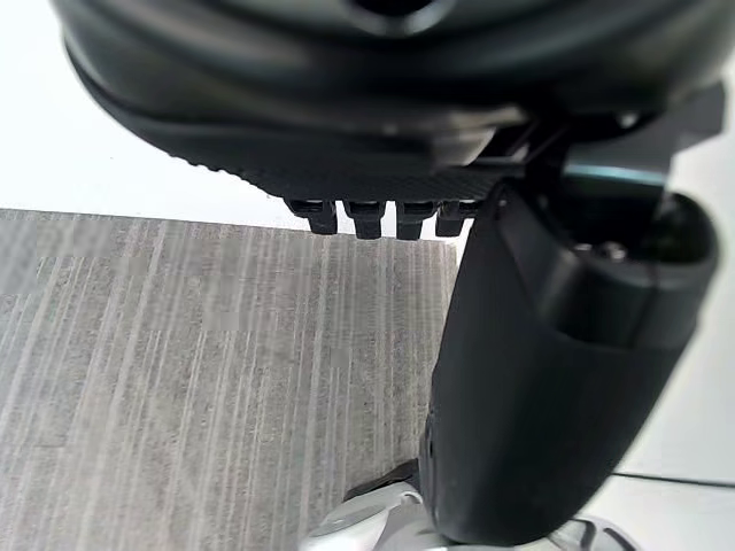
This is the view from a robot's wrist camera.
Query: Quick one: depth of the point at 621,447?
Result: About 5.2 cm.
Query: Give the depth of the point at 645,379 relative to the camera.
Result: About 4.5 cm.
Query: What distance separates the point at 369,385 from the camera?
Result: About 61.4 cm.
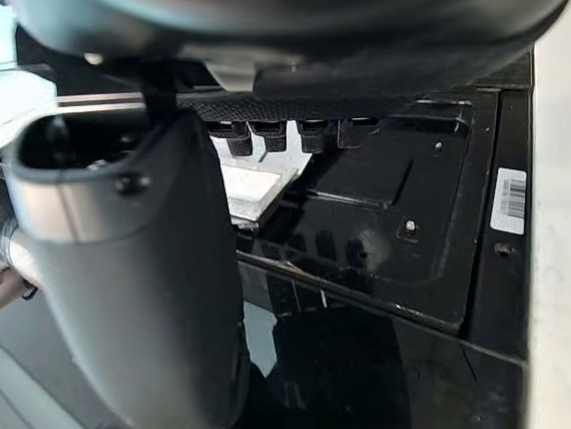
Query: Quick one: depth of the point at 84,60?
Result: About 5.1 cm.
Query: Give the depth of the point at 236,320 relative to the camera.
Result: About 7.2 cm.
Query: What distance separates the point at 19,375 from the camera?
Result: About 18.3 cm.
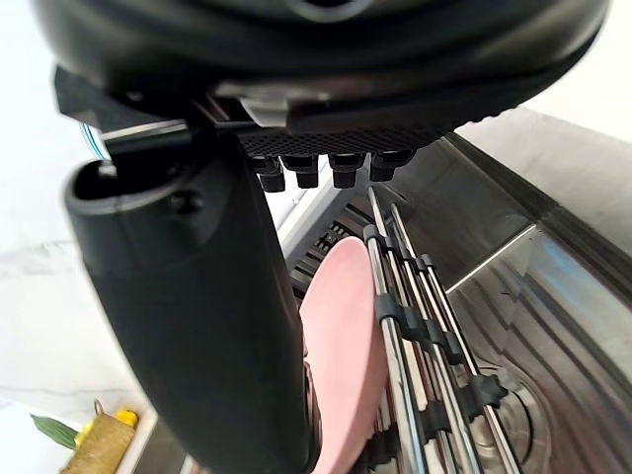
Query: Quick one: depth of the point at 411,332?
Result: About 14.7 cm.
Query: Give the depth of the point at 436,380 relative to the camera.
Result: About 12.6 cm.
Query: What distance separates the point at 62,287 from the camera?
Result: About 59.9 cm.
